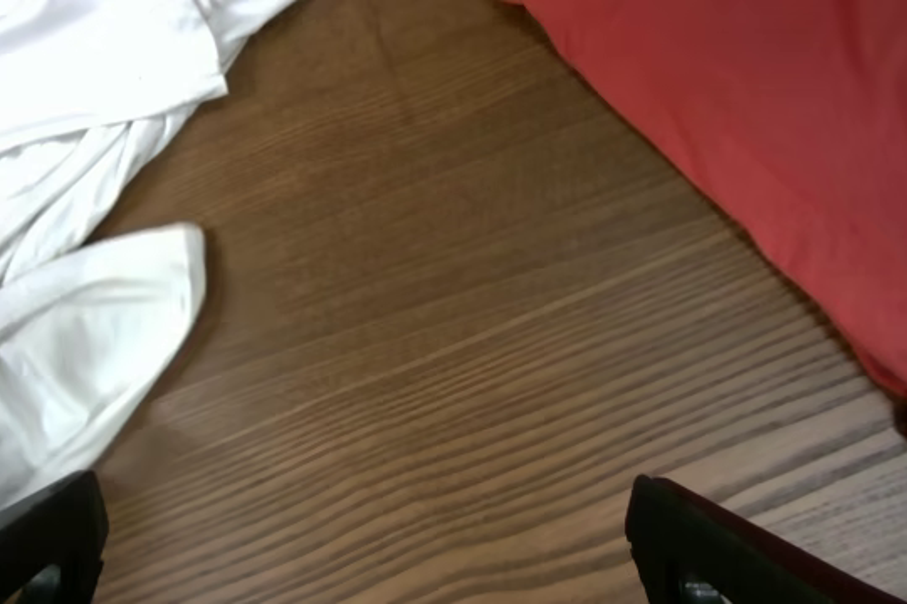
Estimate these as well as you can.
to point at the white cloth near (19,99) how must the gripper move in left right and up down
[a] 9.1 inches to the right; 1.8 inches down
[b] 9.1 inches to the left; 1.8 inches down
[c] 9.1 inches to the left; 1.8 inches up
[d] 9.1 inches to the right; 1.8 inches up
[c]

At what distance from the camera does the white cloth appear?
[a] 13.6 inches
[b] 19.8 inches
[a]

